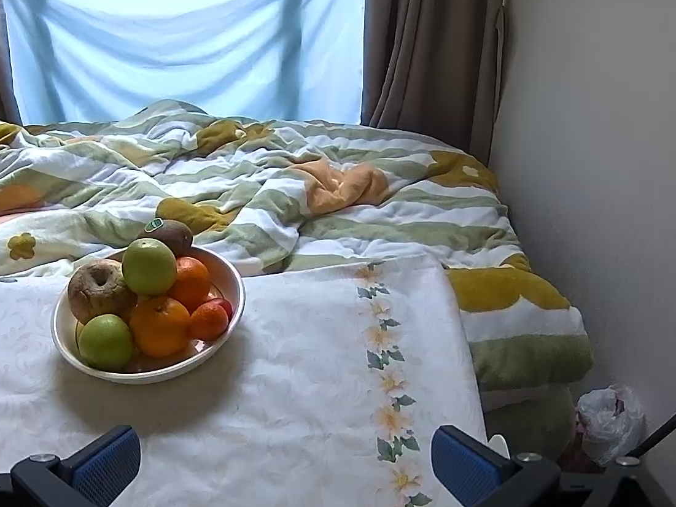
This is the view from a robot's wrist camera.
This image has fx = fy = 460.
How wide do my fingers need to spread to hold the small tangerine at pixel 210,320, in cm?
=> The small tangerine at pixel 210,320: about 3.4 cm.
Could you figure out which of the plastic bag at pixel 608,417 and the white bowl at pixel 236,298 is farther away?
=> The plastic bag, I'd say.
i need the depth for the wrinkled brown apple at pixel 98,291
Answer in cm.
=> Close to 40.0 cm.
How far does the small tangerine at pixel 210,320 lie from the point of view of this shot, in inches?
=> It's about 15.7 in away.
